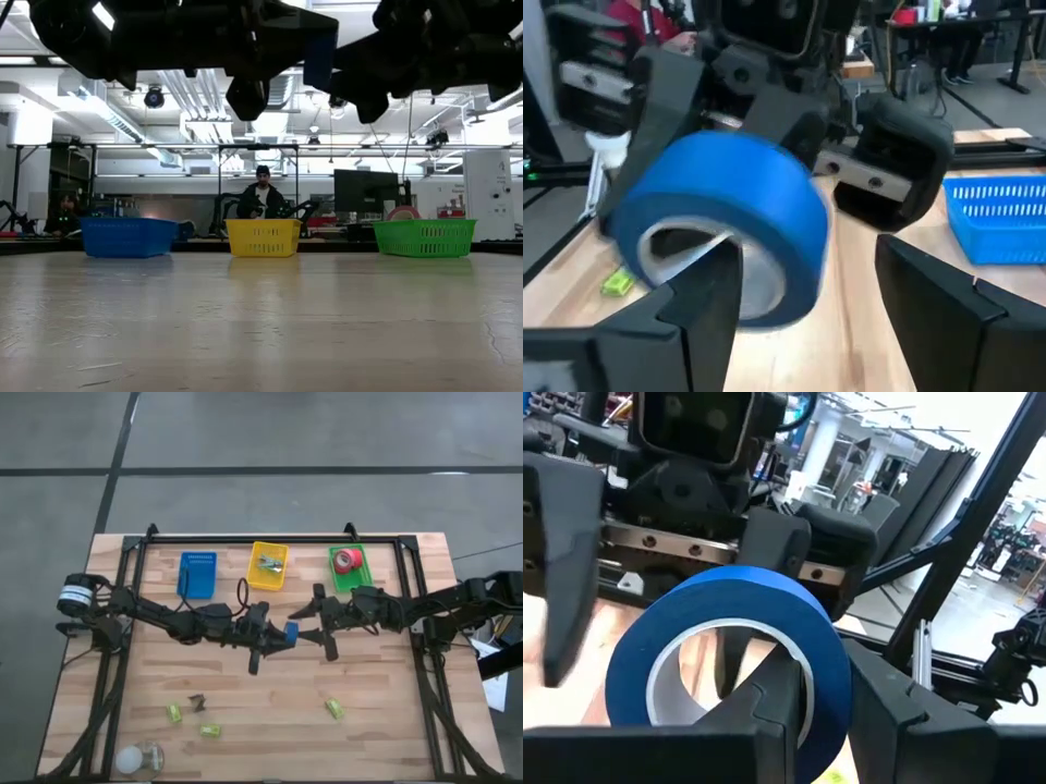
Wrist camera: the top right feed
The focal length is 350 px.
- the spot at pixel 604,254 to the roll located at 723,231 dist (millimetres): 440
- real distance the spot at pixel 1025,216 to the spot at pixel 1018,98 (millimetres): 3725
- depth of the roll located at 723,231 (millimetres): 86
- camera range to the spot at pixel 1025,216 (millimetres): 448
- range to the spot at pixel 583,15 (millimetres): 156
